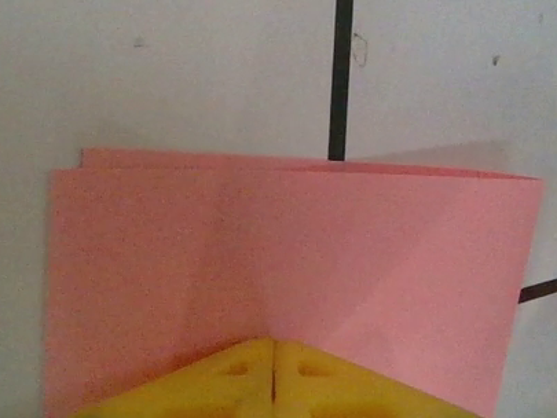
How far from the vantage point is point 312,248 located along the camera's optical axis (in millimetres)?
94

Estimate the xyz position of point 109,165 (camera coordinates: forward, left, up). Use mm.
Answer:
(74, 23, 6)

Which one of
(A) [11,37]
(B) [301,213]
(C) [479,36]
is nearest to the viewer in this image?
(A) [11,37]

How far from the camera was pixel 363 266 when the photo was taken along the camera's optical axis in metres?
0.10

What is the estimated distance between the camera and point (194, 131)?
0.265ft

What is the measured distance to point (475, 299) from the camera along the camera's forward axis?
0.12 m

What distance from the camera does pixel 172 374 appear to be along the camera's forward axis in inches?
3.11

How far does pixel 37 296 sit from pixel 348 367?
1.76 inches

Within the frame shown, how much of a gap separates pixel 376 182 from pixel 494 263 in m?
0.04

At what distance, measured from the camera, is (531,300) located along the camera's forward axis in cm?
14.4

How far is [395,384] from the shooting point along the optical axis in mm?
76

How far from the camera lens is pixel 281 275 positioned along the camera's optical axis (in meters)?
0.09

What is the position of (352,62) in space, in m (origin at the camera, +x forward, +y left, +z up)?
(0.095, -0.013, 0.026)

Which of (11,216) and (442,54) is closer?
(11,216)

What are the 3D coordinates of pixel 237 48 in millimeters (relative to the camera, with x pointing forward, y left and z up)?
(82, 6, 25)

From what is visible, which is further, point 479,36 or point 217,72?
point 479,36

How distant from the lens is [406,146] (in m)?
0.11

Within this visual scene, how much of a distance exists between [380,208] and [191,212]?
0.04 metres

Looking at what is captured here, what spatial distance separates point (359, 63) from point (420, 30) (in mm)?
17

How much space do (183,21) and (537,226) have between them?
10.5cm

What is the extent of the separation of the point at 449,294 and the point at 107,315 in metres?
0.07

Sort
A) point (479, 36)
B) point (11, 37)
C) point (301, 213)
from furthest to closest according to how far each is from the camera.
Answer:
1. point (479, 36)
2. point (301, 213)
3. point (11, 37)

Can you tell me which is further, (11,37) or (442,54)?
(442,54)
